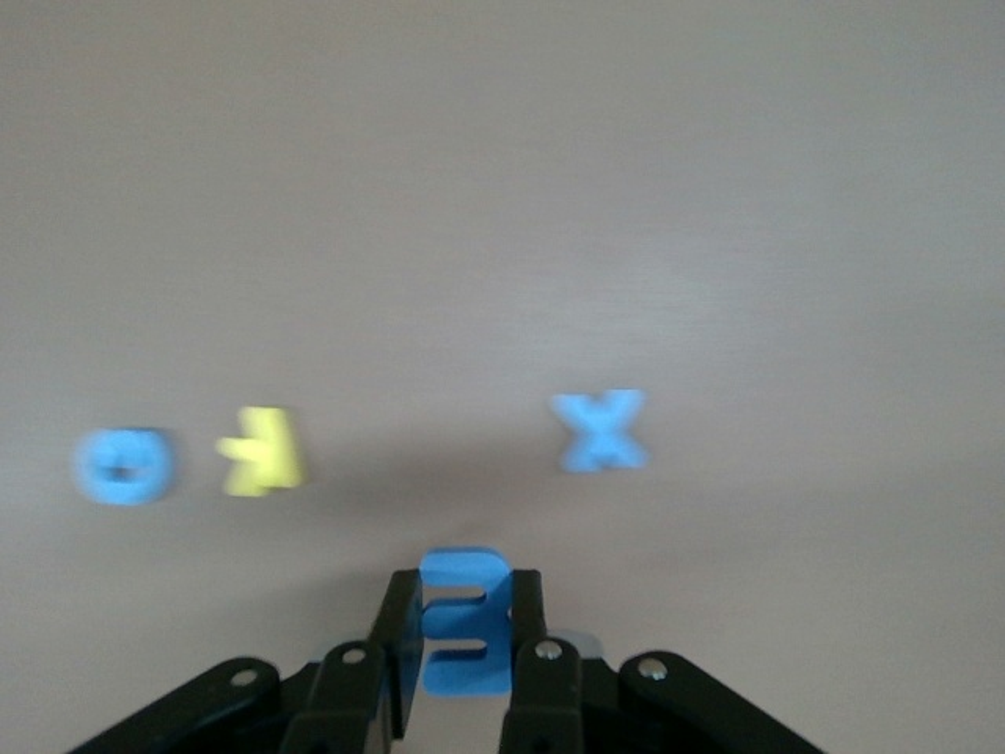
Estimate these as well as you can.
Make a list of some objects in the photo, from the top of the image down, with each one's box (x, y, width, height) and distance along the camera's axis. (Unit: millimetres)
1. blue letter x: [551, 390, 98, 83]; 237 mm
2. yellow letter: [217, 407, 88, 89]; 240 mm
3. blue round letter: [75, 429, 99, 77]; 240 mm

